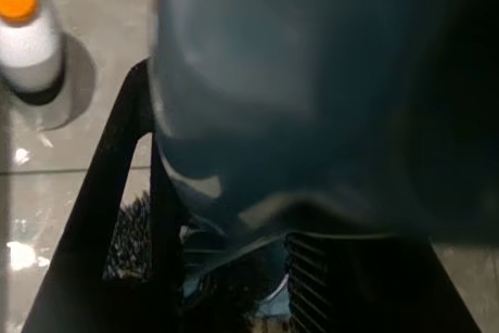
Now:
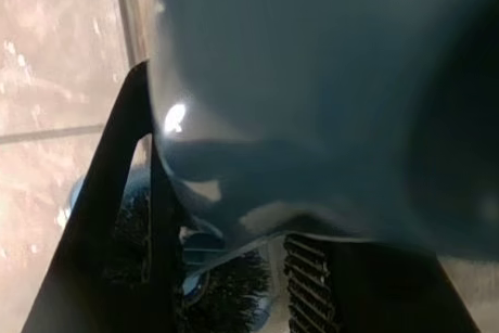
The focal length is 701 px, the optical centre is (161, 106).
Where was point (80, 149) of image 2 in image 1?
hidden
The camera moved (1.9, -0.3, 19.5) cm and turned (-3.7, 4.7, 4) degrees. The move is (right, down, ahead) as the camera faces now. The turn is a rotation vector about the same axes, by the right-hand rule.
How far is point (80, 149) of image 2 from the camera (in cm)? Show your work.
Match in image 1: hidden, so can't triangulate
Depth by eye: about 54.9 cm
